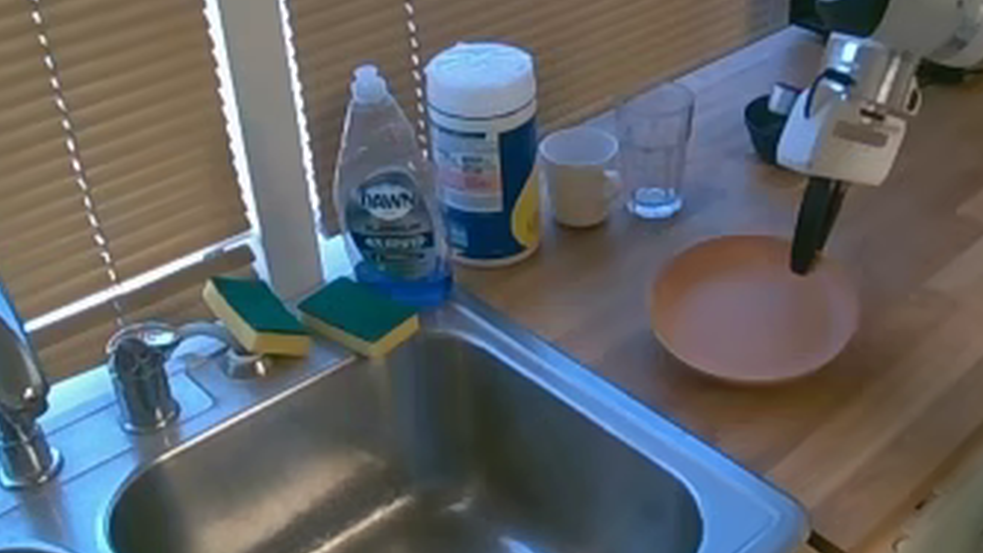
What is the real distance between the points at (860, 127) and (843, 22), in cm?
16.9
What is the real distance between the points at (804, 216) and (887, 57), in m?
0.17
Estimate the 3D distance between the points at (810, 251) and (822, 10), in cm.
25.3
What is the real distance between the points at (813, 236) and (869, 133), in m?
0.11
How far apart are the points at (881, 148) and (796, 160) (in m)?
0.16
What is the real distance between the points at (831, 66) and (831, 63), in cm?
0.3
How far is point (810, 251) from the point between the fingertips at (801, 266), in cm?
2.2
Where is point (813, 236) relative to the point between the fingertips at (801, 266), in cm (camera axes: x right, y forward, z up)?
0.8, -2.0, 2.9
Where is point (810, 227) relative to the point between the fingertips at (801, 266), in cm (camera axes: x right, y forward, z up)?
0.5, -1.9, 3.8
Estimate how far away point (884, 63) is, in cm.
107.3
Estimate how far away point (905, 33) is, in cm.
98.3
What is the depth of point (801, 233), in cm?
113.1
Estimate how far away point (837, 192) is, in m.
1.13
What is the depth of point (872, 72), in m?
1.07
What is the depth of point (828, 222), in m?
1.13
